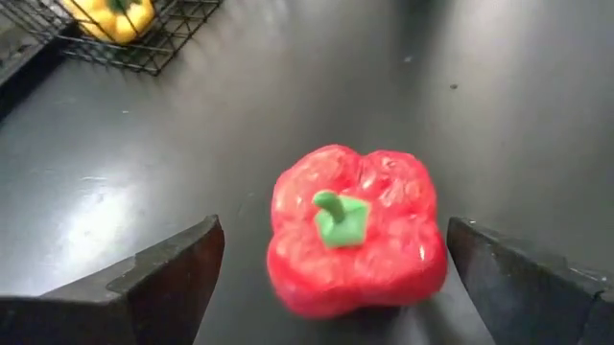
Counting pixel columns from the left edge, does the yellow bell pepper @ (x=111, y=32) sit in a lower-numbered column than the red bell pepper @ (x=357, y=255)?
Yes.
For which would a laser rangefinder at the camera measure a shorter light flight time: the red bell pepper @ (x=357, y=255) or the yellow bell pepper @ (x=111, y=32)?
The red bell pepper.
Of the two upright gridlines in a rule-of-thirds overlay, which one, left or right, is more distant from the yellow bell pepper @ (x=111, y=32)?
Right.
If a fog effect that thickens with distance were added to this image, which of the yellow bell pepper @ (x=111, y=32) or the red bell pepper @ (x=357, y=255) would stay more clearly visible?
The red bell pepper.
